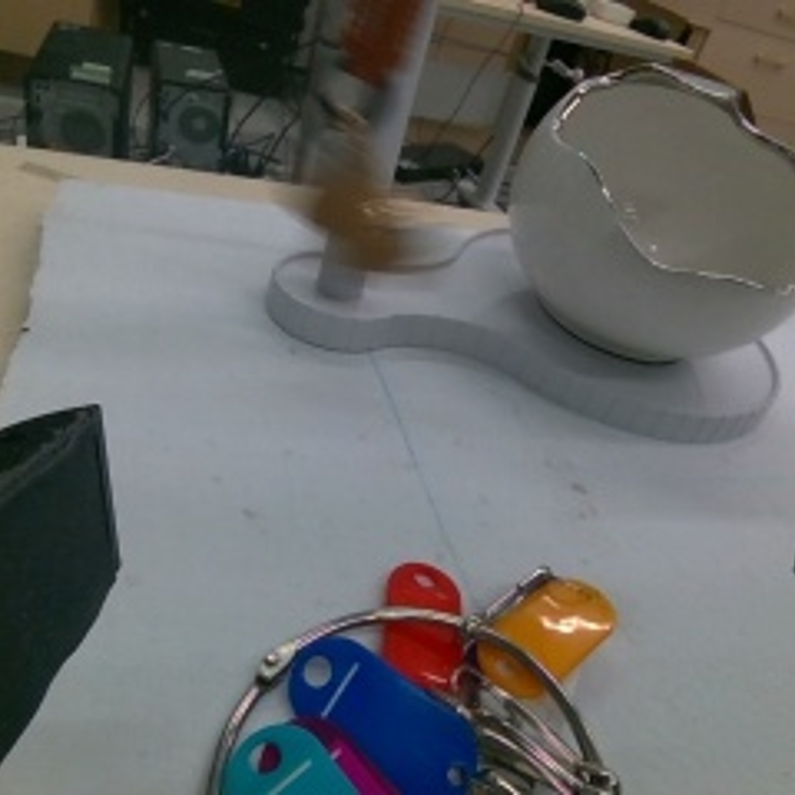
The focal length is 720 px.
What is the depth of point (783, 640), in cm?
23.0
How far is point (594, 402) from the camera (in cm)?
30.0
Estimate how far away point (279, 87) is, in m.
2.605
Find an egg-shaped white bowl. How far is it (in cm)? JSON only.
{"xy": [674, 233], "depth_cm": 36.3}
